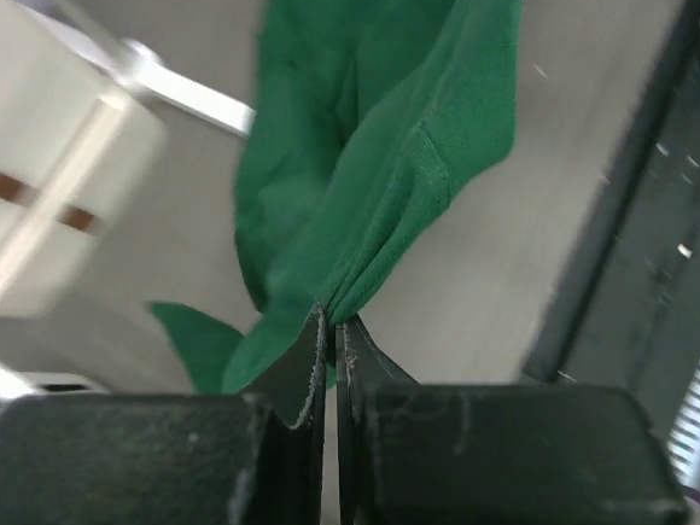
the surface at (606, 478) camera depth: 32mm
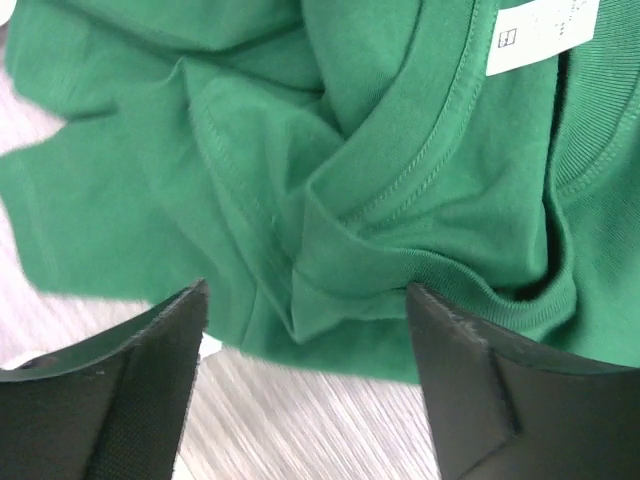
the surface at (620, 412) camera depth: 51mm
